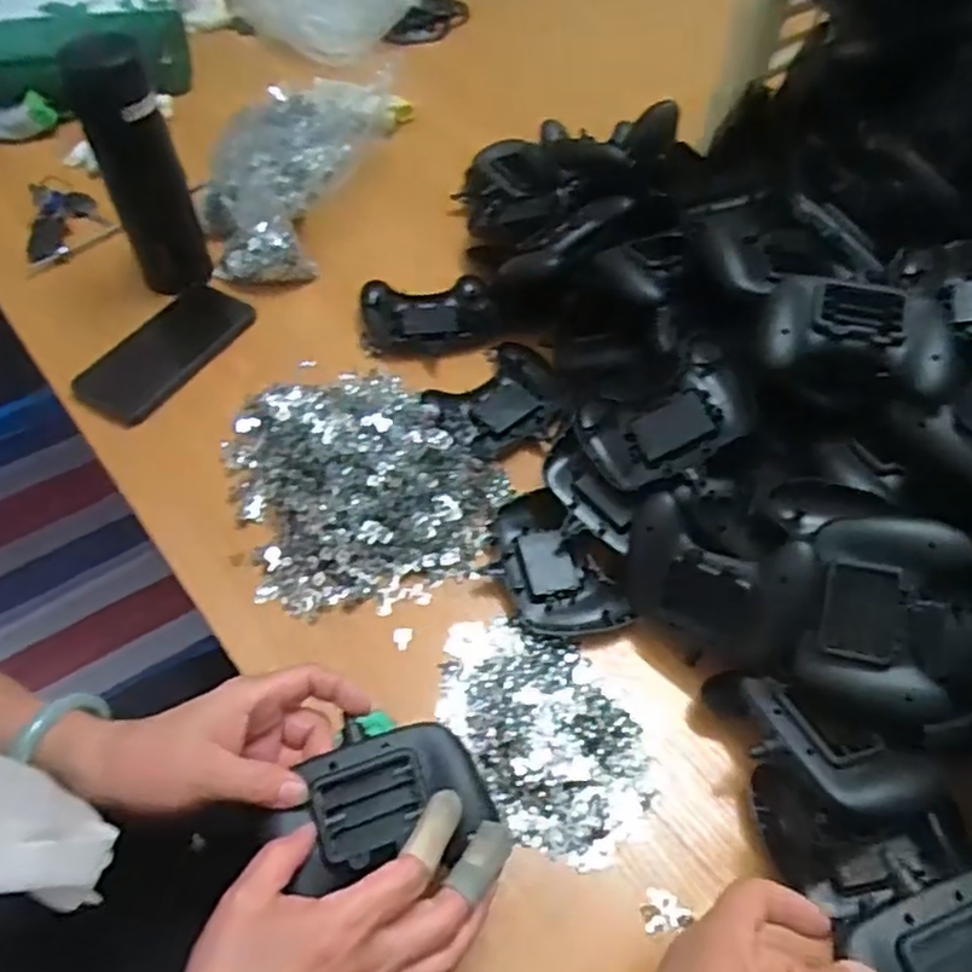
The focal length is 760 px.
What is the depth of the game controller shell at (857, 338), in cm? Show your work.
Edges: (762, 316), (956, 352)
Actual size ~ 13.4 cm
Apparent size = sqrt((956 - 762)**2 + (352 - 316)**2) = 197 px
Depth = focal length * actual size / apparent size = 760 * 13.4 / 197 = 51.7 cm
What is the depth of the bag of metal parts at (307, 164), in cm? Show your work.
Edges: (341, 79), (223, 280)
Actual size ~ 25.9 cm
Apparent size = sqrt((341 - 223)**2 + (280 - 79)**2) = 233 px
Depth = focal length * actual size / apparent size = 760 * 25.9 / 233 = 84.5 cm
